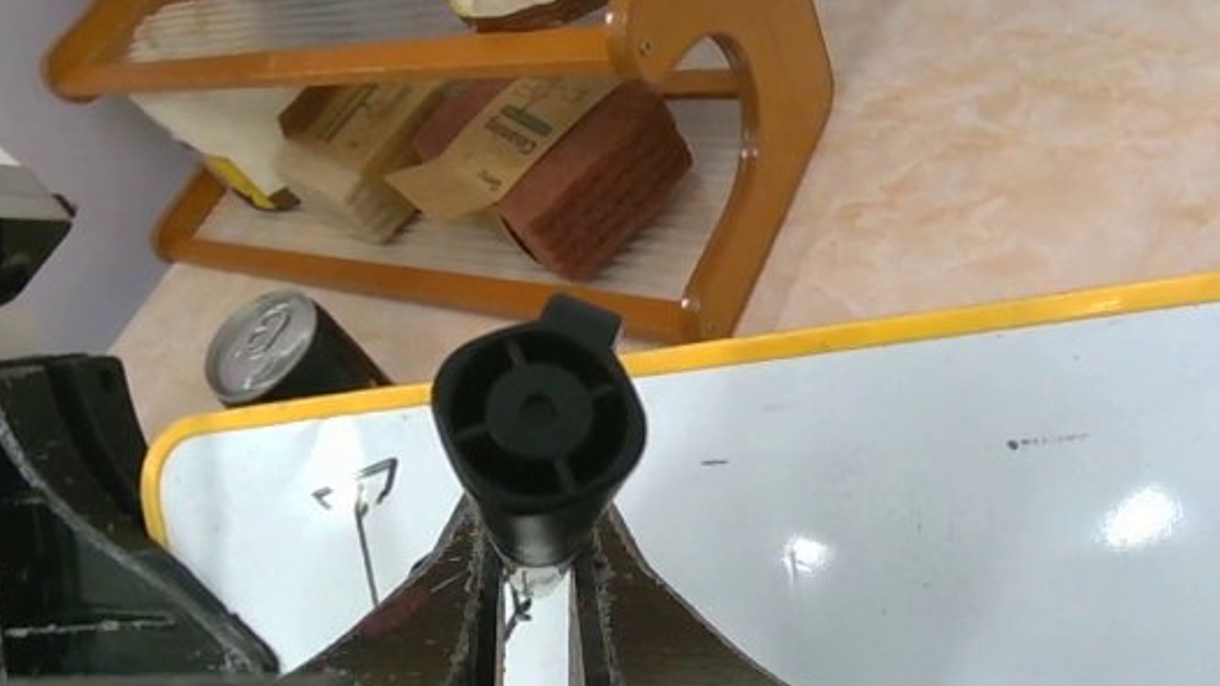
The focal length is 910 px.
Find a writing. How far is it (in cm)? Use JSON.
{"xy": [360, 508], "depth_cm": 24.8}
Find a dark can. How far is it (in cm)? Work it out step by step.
Location: (270, 348)
Opposite edges: (207, 356), (349, 336)
Size in pixels = √((349 − 207)² + (356 − 336)²) = 143 px
Real size ≈ 6.0 cm
Distance from the camera = focal length × real size / size in pixels = 910 × 6.0 / 143 = 38.2 cm
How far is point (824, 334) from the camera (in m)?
0.198
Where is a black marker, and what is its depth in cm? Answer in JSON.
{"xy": [536, 416], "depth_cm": 7.3}
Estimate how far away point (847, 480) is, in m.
0.200
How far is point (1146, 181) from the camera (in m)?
0.411
